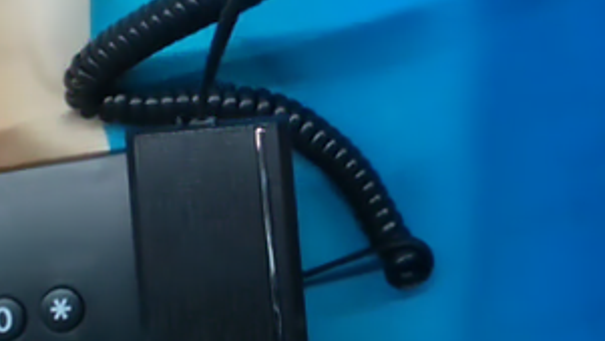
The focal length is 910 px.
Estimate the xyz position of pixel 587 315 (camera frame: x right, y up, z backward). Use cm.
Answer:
(10.3, -5.2, -33.9)

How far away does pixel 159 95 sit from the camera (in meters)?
0.293

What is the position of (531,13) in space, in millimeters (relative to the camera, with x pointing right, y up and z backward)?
(77, 53, -308)

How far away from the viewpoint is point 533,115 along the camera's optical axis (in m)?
0.317

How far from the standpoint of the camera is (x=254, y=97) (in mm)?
296

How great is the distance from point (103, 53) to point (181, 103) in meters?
0.030

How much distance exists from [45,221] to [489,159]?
152 millimetres

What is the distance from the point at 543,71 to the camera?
12.32 inches

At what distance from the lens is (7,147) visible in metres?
0.297

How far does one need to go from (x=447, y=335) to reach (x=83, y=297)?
0.432ft

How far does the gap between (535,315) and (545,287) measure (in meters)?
0.011

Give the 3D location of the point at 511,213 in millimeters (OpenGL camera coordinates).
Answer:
(73, -15, -326)

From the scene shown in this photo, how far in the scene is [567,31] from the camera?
31.0 cm

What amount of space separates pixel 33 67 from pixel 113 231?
0.060 meters

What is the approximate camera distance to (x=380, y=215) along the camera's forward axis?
0.309m

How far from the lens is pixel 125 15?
29.2 cm

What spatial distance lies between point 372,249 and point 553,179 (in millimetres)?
69

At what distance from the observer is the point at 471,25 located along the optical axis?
0.307 metres
